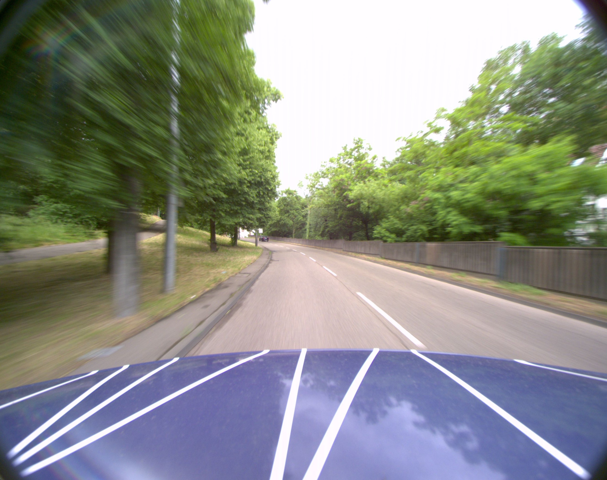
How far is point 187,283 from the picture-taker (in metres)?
7.33

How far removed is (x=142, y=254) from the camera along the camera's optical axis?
13033mm

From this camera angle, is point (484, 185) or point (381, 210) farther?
point (381, 210)

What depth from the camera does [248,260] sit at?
49.0ft

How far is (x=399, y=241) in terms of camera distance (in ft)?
51.5

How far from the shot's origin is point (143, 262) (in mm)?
10783

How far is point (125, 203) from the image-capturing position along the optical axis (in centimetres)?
372

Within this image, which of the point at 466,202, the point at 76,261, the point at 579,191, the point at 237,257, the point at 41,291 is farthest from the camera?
the point at 237,257

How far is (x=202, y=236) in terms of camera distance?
33.5 m

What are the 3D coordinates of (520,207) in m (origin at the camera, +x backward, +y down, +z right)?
(-7.77, -1.27, 7.87)

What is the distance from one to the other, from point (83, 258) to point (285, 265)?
398 inches

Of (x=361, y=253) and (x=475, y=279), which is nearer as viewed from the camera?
(x=475, y=279)

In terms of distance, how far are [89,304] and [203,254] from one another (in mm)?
11070

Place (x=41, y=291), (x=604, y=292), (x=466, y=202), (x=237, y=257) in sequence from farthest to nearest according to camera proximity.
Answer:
(x=237, y=257) > (x=466, y=202) > (x=41, y=291) > (x=604, y=292)

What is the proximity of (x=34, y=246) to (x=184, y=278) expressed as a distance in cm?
1143

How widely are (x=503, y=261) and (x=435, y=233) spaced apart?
6.56 meters

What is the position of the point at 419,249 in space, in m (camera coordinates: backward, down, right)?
(-9.72, 0.34, 5.24)

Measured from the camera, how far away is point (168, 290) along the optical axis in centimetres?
528

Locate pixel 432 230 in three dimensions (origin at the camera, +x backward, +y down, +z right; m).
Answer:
(-11.92, -0.63, 7.13)

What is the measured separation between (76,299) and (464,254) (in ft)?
36.0

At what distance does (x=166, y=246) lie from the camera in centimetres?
520

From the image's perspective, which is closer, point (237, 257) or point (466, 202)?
point (466, 202)

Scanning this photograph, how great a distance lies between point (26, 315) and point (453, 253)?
11.3 metres
